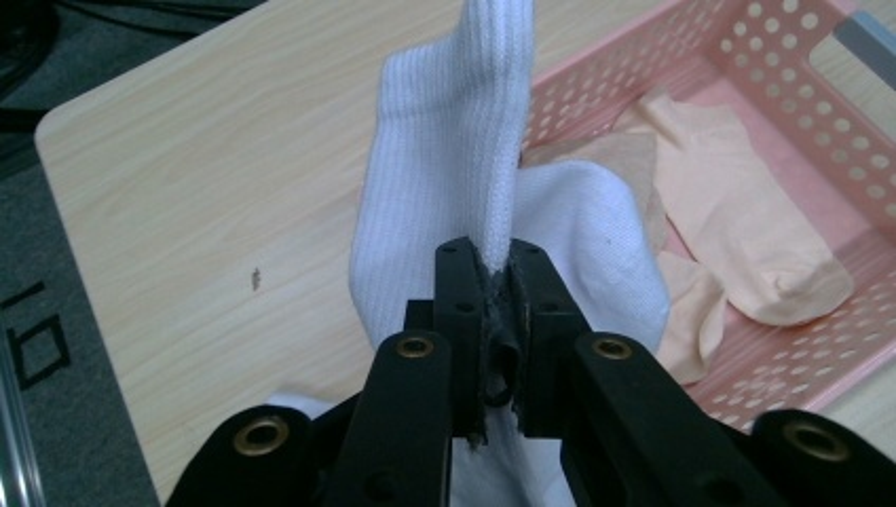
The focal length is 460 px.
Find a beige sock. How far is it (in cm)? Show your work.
Position in the image: (751, 237)
Edges: (648, 93), (810, 318)
Apparent size = √((810 − 648)² + (318 − 93)²) = 277 px
Actual size ≈ 17.7 cm
Depth = focal length × actual size / apparent size = 460 × 17.7 / 277 = 29.4 cm
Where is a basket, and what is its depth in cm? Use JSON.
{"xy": [719, 49], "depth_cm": 32.7}
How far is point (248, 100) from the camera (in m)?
0.361
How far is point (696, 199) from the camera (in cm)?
31.0
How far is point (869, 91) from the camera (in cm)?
33.3
